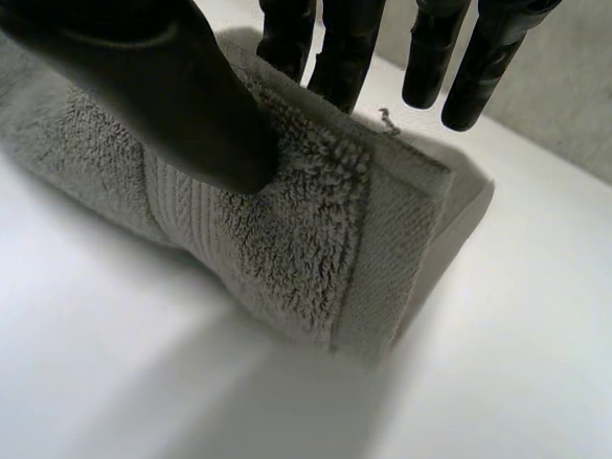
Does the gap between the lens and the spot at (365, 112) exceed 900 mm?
No
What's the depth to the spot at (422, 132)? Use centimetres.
Looks like 51.5 cm.
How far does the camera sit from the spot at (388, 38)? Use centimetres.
I'd estimate 69.8 cm.
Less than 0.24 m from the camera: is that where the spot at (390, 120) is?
No
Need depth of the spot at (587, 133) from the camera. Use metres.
Maybe 0.598 m.
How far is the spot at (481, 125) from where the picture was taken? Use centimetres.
61.2 cm, roughly.
